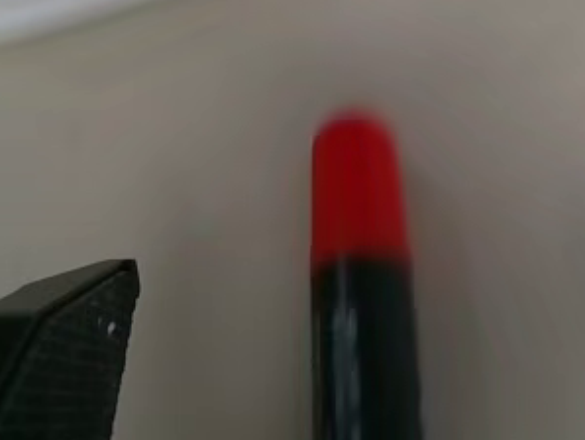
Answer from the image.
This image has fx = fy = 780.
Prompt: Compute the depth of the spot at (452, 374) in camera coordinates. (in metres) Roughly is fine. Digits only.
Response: 0.12

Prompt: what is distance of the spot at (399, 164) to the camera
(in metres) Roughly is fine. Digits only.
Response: 0.15

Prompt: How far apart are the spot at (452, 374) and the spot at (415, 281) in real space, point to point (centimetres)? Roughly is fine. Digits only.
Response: 2

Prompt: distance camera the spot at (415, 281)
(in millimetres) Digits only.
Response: 134

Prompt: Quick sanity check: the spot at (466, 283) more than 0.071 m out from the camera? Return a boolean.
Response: True

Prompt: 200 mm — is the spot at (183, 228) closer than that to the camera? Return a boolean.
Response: True

